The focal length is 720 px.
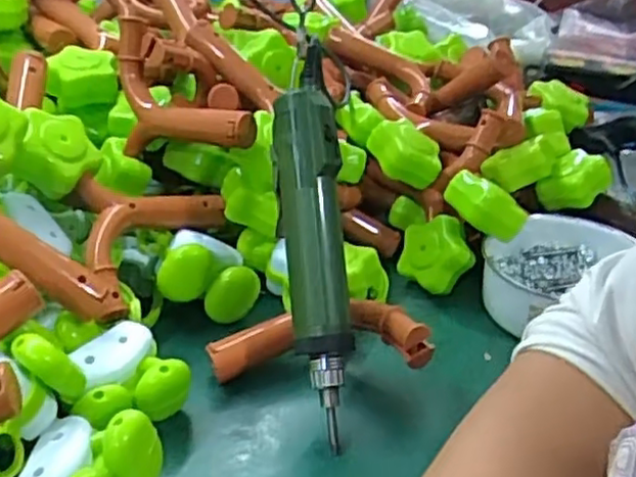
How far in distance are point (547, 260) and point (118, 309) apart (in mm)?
379

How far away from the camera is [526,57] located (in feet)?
3.252

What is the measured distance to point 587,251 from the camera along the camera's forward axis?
0.649 metres

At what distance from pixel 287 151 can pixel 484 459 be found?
10.38 inches

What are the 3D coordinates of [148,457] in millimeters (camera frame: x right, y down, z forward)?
(-103, 133, 444)

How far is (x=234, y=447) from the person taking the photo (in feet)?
1.656

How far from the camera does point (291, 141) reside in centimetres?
50.9

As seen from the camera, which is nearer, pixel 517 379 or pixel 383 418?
pixel 517 379

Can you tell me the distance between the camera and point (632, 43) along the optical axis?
3.185ft

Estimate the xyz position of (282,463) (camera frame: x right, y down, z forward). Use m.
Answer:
(-0.024, 0.150, 0.487)

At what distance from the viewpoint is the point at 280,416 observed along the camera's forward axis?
0.531 metres

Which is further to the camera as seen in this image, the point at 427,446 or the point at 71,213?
the point at 71,213

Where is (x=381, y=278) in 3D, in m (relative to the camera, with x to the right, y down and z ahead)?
(0.057, 0.035, 0.640)

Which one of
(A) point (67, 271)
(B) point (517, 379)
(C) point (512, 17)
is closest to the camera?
(B) point (517, 379)

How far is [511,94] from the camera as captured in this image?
2.367 feet

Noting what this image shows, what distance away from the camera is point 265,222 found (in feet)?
2.035

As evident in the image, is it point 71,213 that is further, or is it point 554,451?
point 71,213

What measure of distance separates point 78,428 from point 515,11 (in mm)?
918

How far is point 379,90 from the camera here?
763 millimetres

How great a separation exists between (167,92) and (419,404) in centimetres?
37.1

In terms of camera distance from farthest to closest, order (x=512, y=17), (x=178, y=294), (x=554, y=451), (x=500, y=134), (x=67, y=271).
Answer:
(x=512, y=17) > (x=500, y=134) > (x=178, y=294) > (x=67, y=271) > (x=554, y=451)

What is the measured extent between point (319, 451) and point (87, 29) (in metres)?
0.469

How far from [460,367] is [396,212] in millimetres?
183
